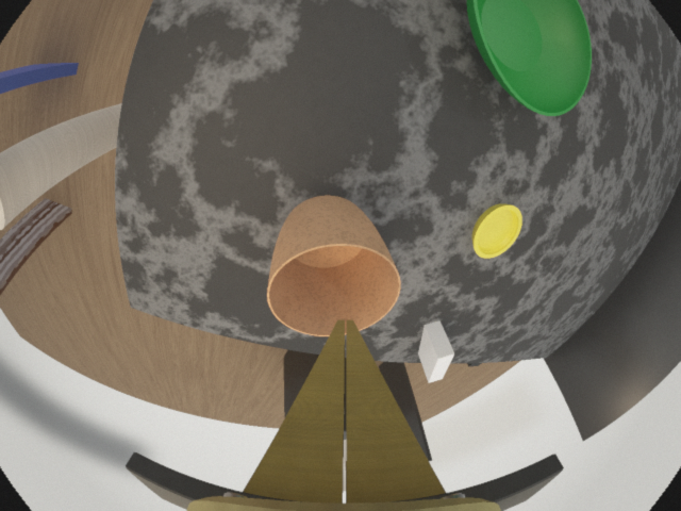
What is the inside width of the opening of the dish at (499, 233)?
5 centimeters.
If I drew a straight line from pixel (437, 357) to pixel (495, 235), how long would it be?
15 centimeters.
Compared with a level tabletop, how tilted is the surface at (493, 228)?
0 degrees.
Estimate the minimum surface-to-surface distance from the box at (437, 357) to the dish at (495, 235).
11 centimeters.
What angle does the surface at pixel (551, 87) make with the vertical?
45 degrees.
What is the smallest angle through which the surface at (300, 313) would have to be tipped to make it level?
89 degrees.
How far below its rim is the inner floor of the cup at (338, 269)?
6 centimeters.
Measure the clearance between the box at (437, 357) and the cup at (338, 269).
14 centimeters.
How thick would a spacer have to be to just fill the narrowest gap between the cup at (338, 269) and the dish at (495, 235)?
9 centimeters.
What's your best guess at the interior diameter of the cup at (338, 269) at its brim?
7 centimeters.
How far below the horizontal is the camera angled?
51 degrees.
